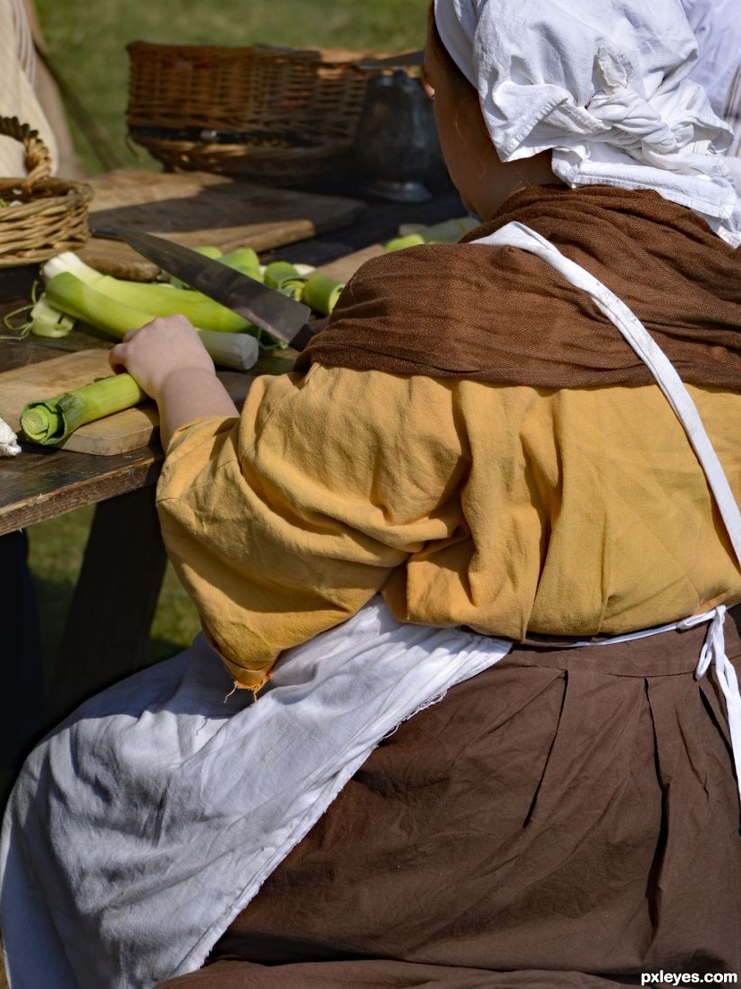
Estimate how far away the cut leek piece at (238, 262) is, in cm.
279.3
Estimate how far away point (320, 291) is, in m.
2.717
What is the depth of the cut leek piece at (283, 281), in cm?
280.3
